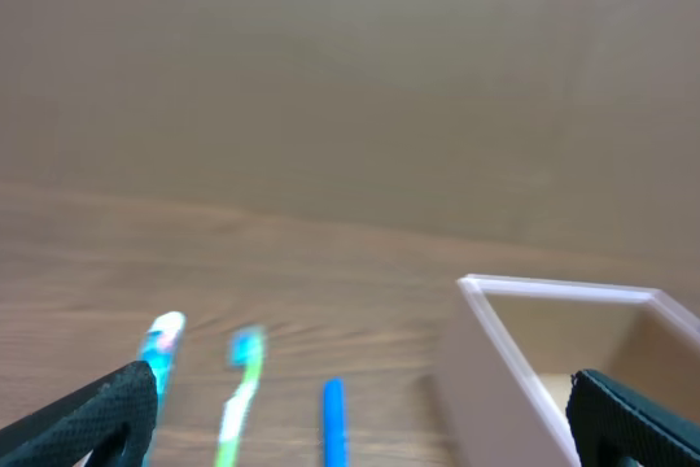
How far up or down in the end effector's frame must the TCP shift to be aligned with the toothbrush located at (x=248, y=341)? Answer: In the tool frame, the vertical correction needed to align with the toothbrush located at (x=248, y=341) is 0.174 meters down.
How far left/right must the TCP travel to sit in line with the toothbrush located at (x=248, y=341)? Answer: 0.103 meters to the left to line up with the toothbrush located at (x=248, y=341).
